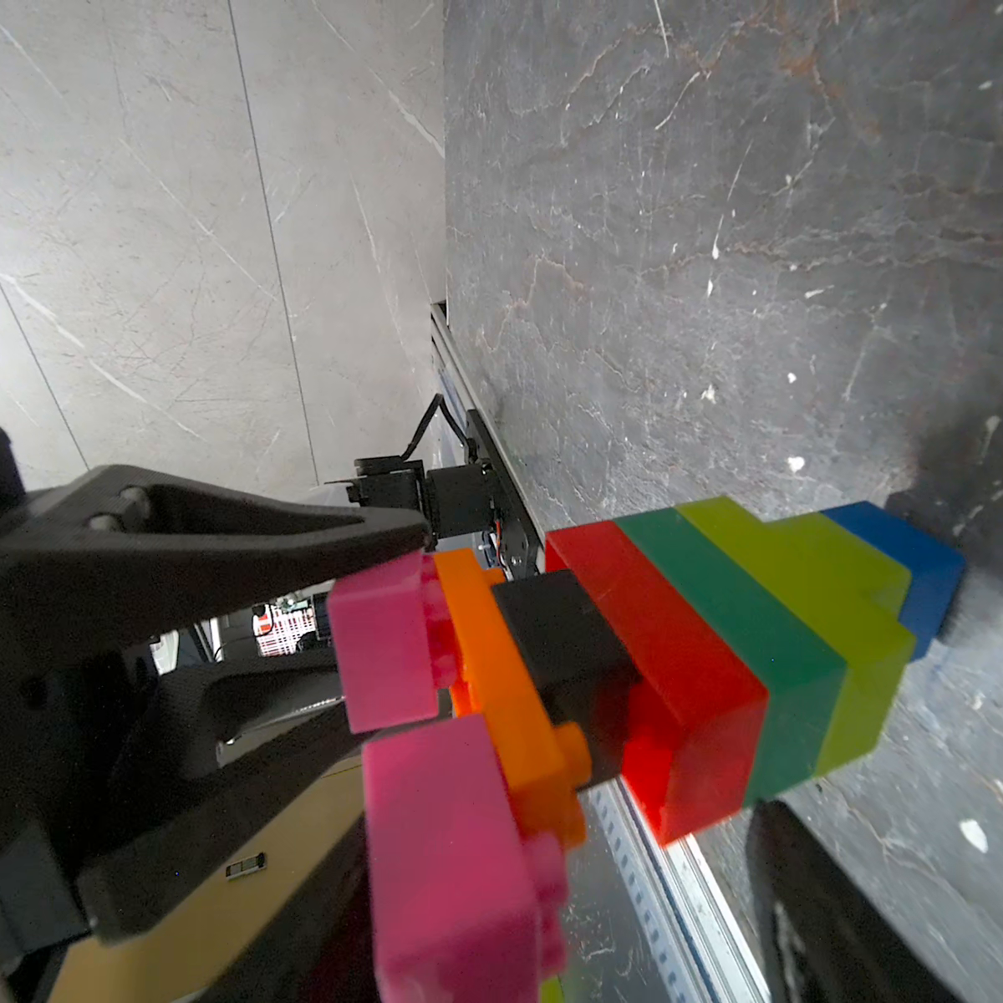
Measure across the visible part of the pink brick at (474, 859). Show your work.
True size: about 2.5 cm
Edge pixels: (369, 866), (563, 854)
Size in the image = sqrt((563 - 369)^2 + (866 - 854)^2) = 194 px
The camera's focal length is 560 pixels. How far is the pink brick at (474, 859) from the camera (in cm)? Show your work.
Depth = focal length * true size / size in the image = 560 * 2.5 / 194 = 7.2 cm
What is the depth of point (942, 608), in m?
0.152
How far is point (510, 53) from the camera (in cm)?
38.2
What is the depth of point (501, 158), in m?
0.430
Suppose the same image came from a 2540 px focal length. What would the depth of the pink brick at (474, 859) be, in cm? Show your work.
Depth = focal length * true size / size in the image = 2540 * 2.5 / 194 = 32.7 cm
